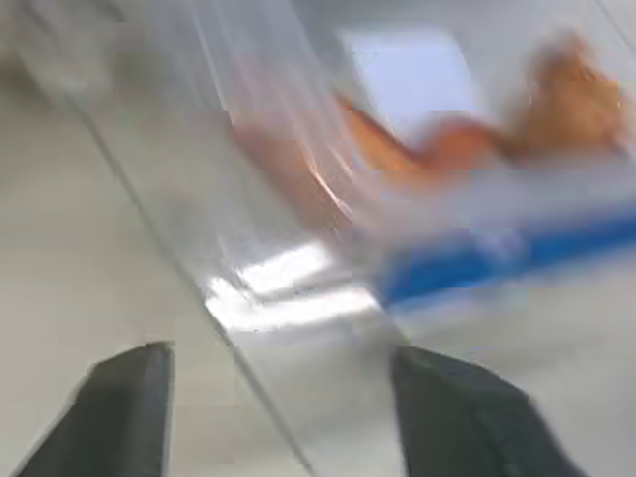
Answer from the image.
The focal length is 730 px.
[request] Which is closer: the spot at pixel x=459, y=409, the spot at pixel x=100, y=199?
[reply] The spot at pixel x=459, y=409
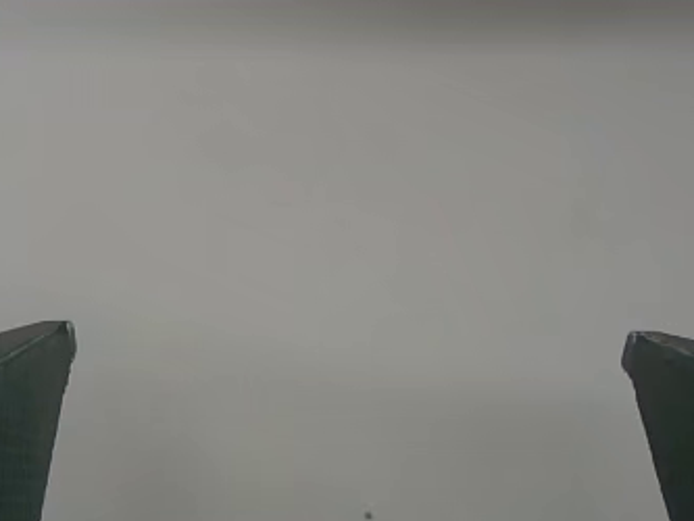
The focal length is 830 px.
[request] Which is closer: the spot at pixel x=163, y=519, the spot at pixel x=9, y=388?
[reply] The spot at pixel x=9, y=388
